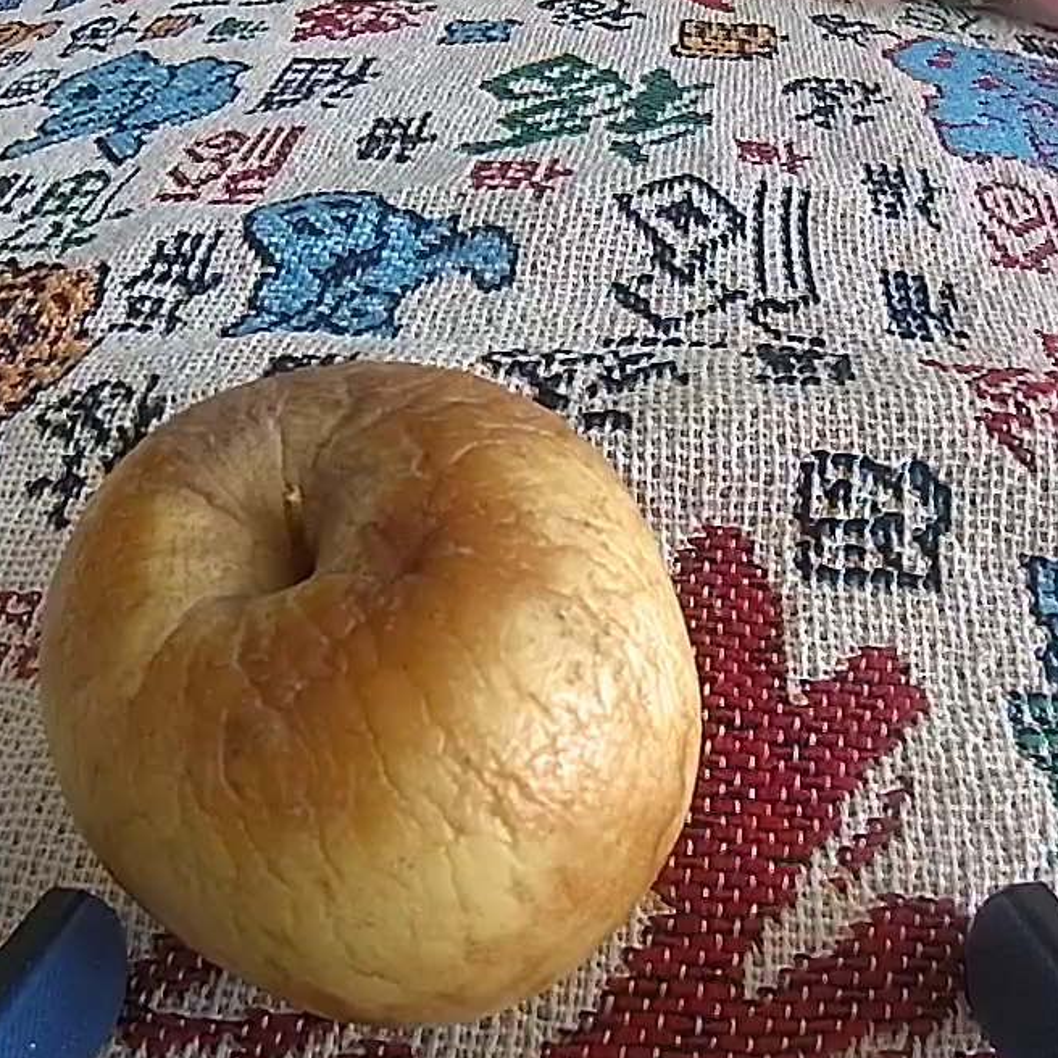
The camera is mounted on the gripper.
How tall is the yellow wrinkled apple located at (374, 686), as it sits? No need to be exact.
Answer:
Its top is 52 millimetres up.
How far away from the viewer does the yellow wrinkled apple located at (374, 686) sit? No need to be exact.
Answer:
Close to 72 millimetres.
